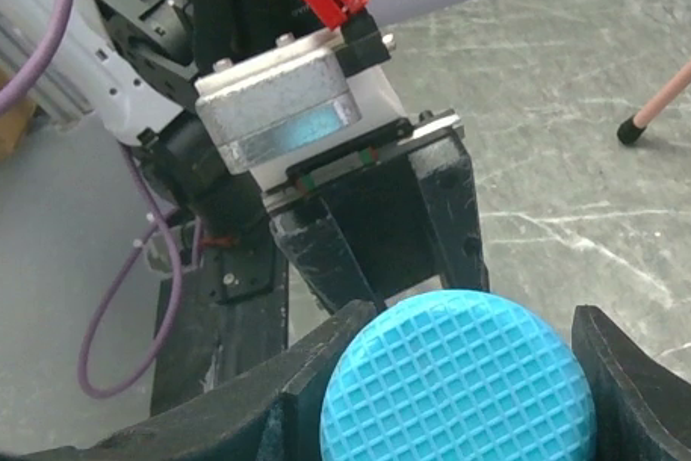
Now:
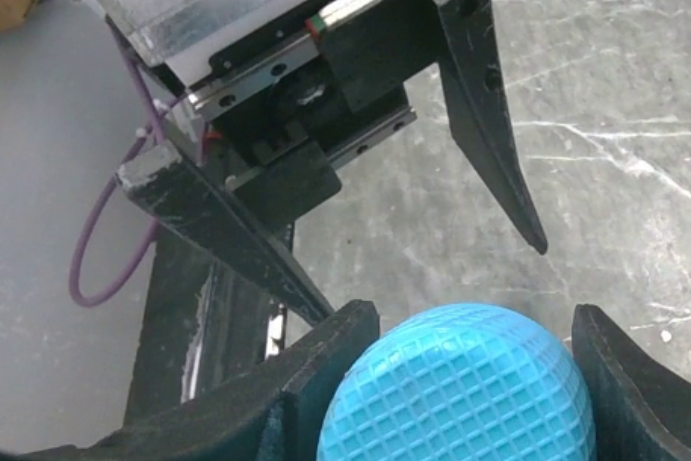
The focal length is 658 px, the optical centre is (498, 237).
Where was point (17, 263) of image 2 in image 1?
[18, 370]
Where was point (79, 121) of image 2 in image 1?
[73, 237]
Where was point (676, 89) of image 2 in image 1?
[606, 180]
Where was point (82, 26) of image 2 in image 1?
[71, 154]
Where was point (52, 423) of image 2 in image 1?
out of view
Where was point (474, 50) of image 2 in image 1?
moved
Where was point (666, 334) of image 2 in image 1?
hidden
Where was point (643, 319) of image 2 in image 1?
hidden
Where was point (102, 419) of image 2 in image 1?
out of view
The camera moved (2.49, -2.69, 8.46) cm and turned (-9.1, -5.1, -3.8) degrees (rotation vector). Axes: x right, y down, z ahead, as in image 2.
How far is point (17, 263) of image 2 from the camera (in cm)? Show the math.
Same point in image 1: (18, 370)
Lens distortion: too large to triangulate
Depth by eye ≈ 56.2 cm
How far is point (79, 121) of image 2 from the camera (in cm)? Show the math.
Same point in image 1: (73, 237)
Lens distortion: small
With the camera's turn undone = (73, 237) rotated by (9.1, 5.1, 3.8) degrees = (150, 109)
Disparity in x = 150 − 79 = 71 px
Pixels from centre = 150 − 498 = -348 px
Depth = (focal length × move right − pixels from centre × move ahead) ÷ disparity = (658 × 2.49 − (-348) × 8.46) ÷ 71 = (1638.42 − (-2944.08)) ÷ 71 = 4582.5 ÷ 71 = 64.5 cm
